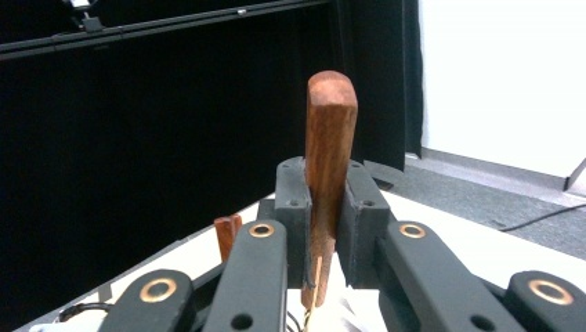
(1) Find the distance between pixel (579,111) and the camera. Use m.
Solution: It's roughly 1.321 m from the lens.
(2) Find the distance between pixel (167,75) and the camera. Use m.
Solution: It's roughly 0.922 m from the lens.
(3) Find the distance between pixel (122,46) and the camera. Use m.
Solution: It's roughly 0.822 m from the lens.
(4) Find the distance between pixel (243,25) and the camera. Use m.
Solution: It's roughly 1.040 m from the lens.
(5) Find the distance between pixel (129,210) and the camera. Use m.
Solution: It's roughly 0.941 m from the lens.
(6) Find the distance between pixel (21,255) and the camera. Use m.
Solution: It's roughly 0.787 m from the lens.
